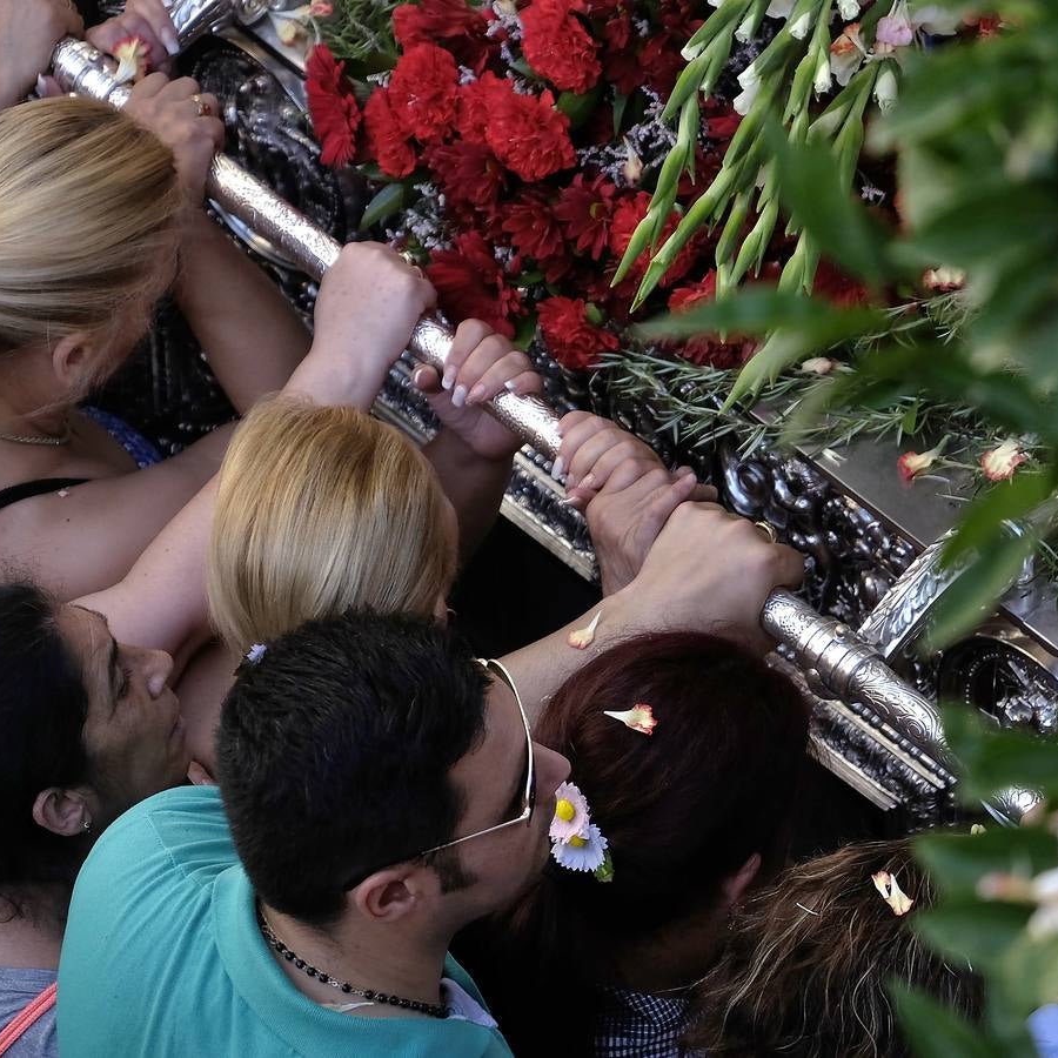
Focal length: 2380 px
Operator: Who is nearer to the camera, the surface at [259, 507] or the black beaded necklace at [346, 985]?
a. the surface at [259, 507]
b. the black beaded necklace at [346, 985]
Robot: b
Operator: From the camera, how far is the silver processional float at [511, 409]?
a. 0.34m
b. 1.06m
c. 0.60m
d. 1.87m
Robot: d
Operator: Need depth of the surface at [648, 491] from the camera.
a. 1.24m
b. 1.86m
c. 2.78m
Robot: b
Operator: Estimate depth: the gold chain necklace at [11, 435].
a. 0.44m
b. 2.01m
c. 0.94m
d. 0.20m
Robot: b
